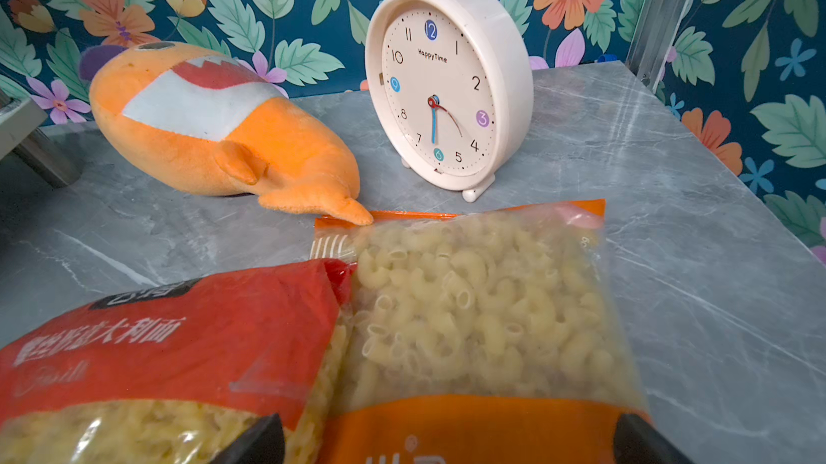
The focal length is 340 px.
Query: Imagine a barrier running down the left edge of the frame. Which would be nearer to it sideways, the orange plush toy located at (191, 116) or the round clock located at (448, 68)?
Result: the orange plush toy
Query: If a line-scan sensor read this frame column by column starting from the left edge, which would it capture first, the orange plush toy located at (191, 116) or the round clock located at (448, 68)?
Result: the orange plush toy
